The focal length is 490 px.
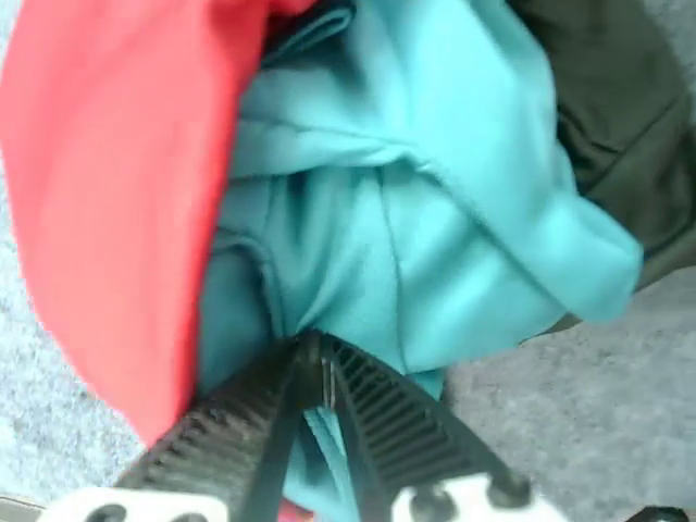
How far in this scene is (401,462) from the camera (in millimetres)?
85

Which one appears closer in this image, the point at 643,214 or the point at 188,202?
the point at 188,202

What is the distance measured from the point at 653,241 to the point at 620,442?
0.332 feet

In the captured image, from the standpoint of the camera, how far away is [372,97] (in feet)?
0.365

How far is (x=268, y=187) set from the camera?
0.108 meters

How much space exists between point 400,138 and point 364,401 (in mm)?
56

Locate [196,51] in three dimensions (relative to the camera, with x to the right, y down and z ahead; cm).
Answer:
(-2.4, -3.4, 7.9)

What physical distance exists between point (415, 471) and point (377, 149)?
0.213 ft

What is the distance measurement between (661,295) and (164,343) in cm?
19.4

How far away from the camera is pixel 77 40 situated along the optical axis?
107 mm

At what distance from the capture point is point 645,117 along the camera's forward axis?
0.164 m

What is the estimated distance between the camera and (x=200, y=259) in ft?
0.276

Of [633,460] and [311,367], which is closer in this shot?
[311,367]

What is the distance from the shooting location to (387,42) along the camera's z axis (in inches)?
4.42

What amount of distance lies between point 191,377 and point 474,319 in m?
0.068

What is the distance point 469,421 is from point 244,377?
151mm

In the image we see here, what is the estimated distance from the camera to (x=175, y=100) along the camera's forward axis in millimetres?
82

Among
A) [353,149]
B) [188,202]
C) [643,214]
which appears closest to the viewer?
[188,202]

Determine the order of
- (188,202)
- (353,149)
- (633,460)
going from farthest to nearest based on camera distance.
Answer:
1. (633,460)
2. (353,149)
3. (188,202)

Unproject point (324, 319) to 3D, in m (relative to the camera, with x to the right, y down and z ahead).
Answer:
(-0.005, 0.014, 0.121)

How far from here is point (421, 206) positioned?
4.36 inches

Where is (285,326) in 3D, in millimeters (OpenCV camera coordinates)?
(-15, 16, 119)
